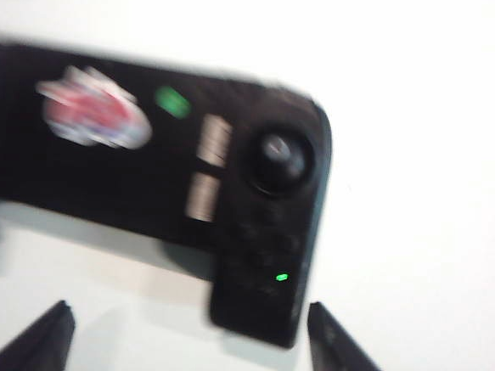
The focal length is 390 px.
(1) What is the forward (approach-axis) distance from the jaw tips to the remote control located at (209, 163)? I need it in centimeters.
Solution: 9.1 centimeters
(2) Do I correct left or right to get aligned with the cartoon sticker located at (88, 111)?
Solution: left
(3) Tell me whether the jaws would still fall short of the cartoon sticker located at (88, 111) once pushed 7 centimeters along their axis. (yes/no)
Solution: yes
